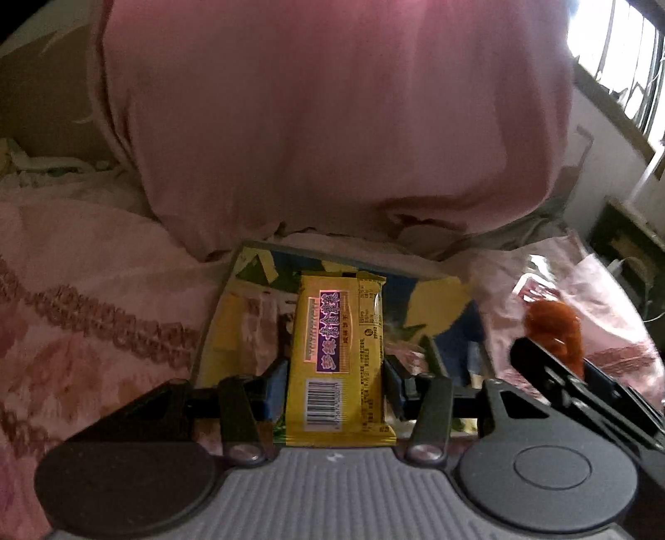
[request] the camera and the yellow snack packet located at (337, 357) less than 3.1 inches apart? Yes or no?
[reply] No.
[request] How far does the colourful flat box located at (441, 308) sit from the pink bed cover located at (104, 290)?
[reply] About 18.9 inches.
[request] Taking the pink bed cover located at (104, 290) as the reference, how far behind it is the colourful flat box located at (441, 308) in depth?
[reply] About 5.9 inches.
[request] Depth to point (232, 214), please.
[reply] About 21.1 inches.
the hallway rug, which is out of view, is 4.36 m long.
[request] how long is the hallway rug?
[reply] 4.36 m long
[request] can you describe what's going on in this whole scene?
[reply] a black and grey gripper is reaching over a bed with a pink patterned cover, with a yellow packet between its jaws and a colourful flat thing behind it. a big pink cushion-like shape fills the back, and a clear bag with something orange-brown in it sits to the right. there's a bright window with bars in the top right corner.
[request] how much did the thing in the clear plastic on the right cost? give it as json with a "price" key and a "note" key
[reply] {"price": null, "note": "can't tell the price from a photo"}
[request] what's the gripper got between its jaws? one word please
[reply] packet
